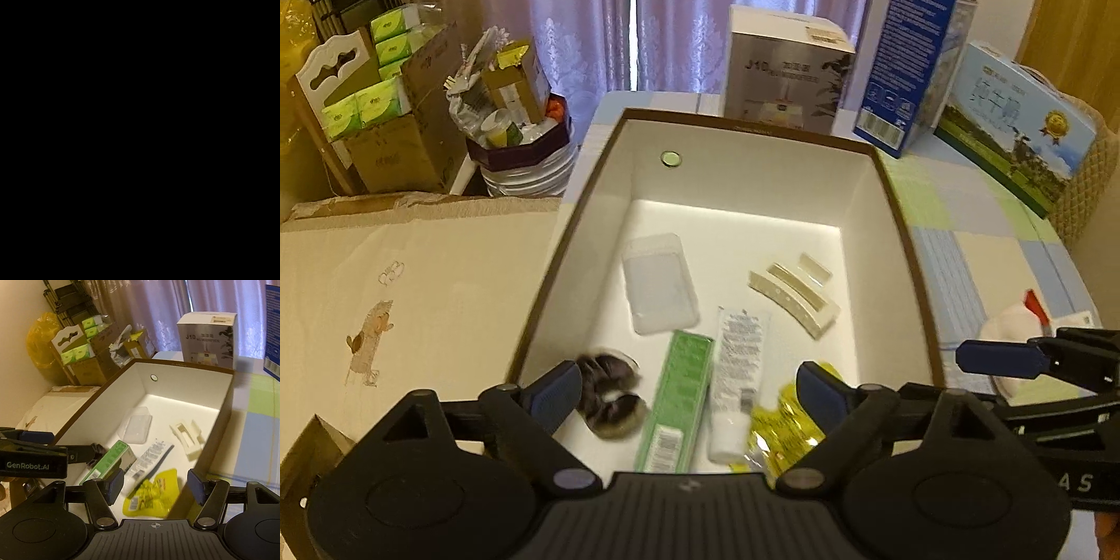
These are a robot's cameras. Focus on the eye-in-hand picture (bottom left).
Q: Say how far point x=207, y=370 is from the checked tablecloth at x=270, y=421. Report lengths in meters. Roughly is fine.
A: 0.18 m
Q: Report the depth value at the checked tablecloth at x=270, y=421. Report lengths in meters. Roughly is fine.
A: 0.30 m
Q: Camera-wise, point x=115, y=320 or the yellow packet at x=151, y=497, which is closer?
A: The yellow packet at x=151, y=497
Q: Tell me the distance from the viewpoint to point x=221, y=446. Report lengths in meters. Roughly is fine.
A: 0.30 m
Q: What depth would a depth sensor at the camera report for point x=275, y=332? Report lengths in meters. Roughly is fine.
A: 0.30 m
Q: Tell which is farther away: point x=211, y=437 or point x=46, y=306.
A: Point x=46, y=306
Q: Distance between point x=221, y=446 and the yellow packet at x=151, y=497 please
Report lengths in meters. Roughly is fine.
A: 0.16 m
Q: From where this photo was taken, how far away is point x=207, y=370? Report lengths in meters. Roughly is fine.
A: 0.31 m
